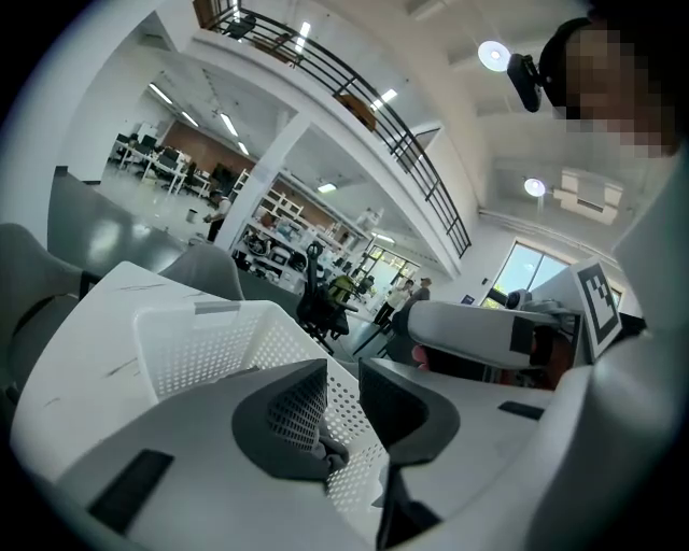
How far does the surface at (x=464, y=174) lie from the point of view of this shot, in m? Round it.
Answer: approximately 3.41 m
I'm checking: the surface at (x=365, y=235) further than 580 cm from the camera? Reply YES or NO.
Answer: NO
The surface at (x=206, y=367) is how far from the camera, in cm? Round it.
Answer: approximately 23 cm
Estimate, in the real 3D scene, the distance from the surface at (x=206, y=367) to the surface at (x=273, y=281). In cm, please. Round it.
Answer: approximately 284 cm
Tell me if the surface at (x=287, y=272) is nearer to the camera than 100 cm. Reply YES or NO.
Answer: NO
